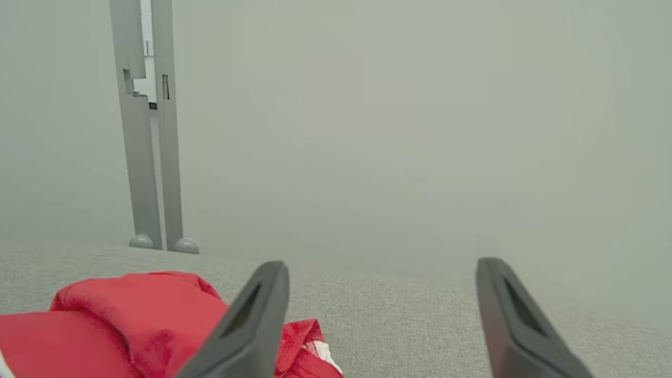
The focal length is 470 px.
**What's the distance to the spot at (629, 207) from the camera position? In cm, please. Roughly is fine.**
73 cm

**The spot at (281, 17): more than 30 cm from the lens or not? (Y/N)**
Y

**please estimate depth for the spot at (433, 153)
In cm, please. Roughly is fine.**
73 cm

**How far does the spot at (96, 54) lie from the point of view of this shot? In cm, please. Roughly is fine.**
72 cm

